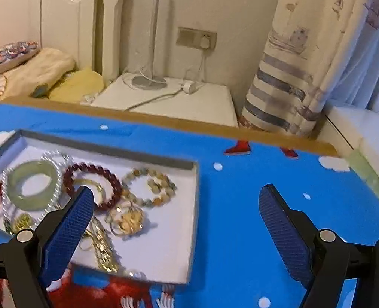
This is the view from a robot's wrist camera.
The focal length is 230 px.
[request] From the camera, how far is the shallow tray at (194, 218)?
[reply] The estimated depth of the shallow tray at (194, 218) from the camera is 235mm.
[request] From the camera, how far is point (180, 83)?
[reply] The estimated depth of point (180, 83) from the camera is 980mm.
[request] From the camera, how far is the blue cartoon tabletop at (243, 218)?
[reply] The estimated depth of the blue cartoon tabletop at (243, 218) from the camera is 280mm.
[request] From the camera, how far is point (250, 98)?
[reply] The estimated depth of point (250, 98) from the camera is 784mm.
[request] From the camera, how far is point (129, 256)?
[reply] The estimated depth of point (129, 256) from the camera is 216mm.
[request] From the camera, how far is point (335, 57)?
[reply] The estimated depth of point (335, 57) from the camera is 411mm.
